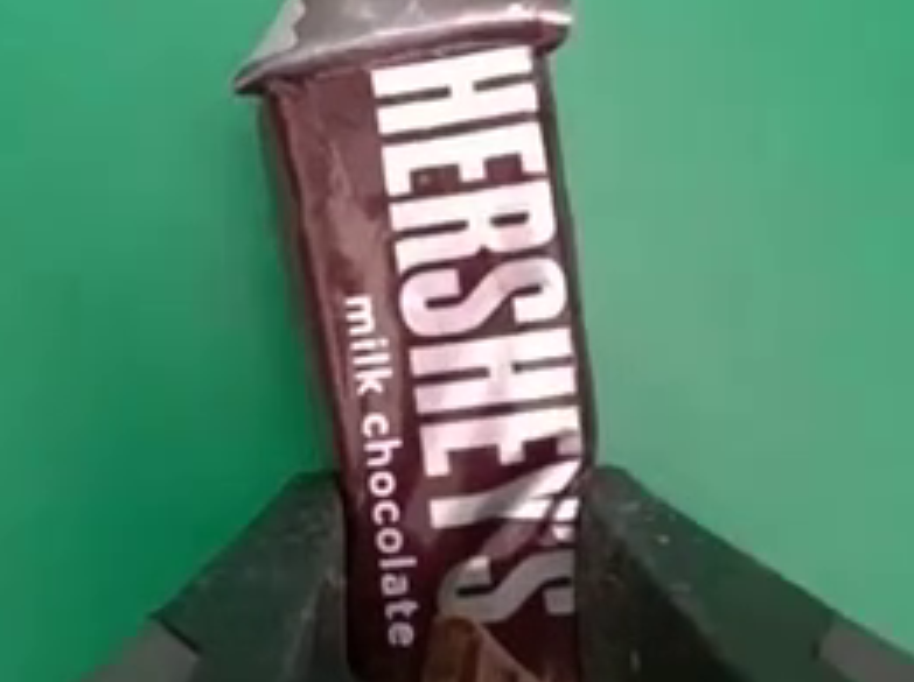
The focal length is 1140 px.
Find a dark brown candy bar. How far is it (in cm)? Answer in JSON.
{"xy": [397, 68], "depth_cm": 9.3}
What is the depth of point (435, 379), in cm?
9.5
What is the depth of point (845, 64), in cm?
13.0
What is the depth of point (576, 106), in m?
0.127
